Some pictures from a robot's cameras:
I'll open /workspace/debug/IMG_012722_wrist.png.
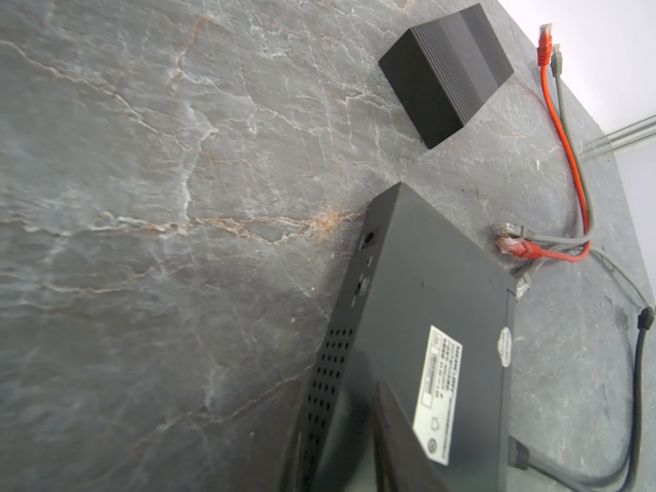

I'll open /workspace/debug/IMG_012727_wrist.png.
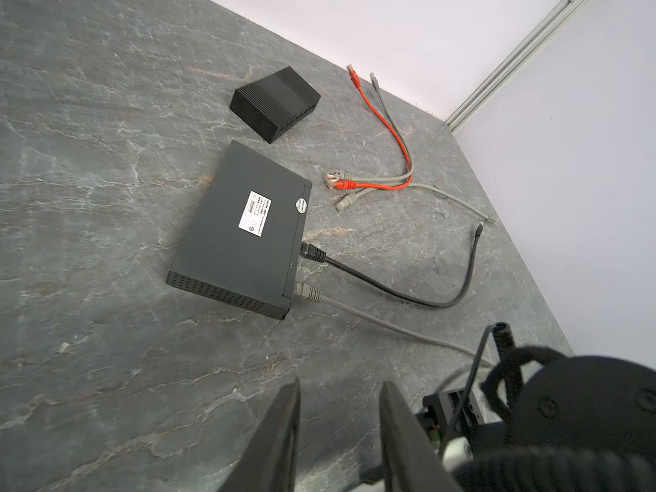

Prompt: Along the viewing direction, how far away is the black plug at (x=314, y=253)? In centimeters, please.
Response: 30.2 centimeters

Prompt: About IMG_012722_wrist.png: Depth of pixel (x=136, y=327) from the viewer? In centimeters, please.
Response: 9.0 centimeters

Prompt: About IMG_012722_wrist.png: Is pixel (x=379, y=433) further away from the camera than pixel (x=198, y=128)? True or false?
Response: False

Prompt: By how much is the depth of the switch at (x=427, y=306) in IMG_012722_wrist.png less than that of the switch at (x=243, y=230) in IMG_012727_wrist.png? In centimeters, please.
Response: 14.2 centimeters

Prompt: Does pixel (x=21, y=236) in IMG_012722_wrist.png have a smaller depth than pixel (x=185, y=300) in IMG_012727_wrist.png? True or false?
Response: True

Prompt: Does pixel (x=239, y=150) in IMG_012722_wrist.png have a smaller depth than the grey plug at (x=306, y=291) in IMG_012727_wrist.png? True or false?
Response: True

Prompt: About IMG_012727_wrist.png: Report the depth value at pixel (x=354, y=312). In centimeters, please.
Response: 31.1 centimeters

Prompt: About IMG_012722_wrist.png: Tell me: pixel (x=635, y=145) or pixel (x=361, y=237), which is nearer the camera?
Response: Pixel (x=361, y=237)

